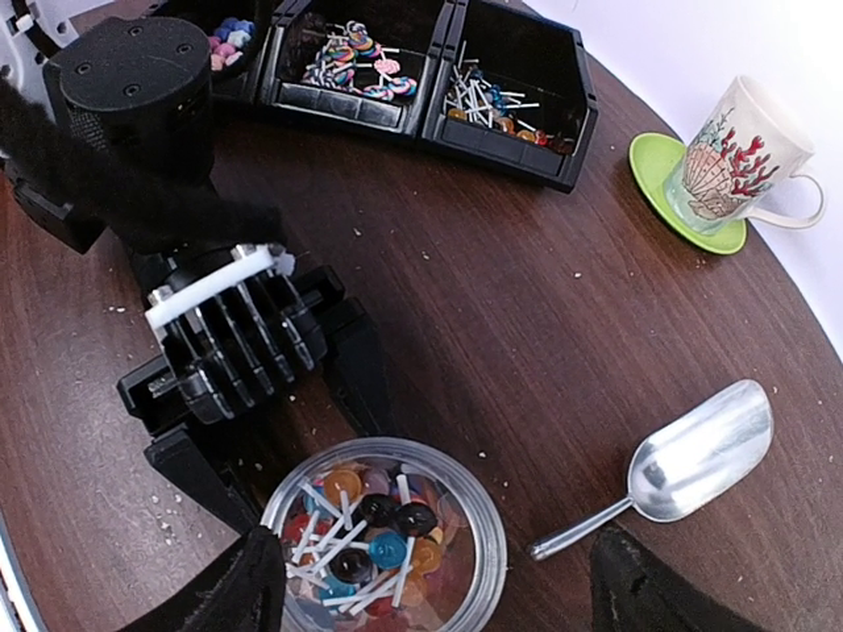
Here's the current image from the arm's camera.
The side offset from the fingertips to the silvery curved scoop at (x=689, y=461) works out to 6 inches to the right.
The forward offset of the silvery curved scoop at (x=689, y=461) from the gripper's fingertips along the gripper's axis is 4 inches.
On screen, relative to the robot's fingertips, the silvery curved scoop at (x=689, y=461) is higher.
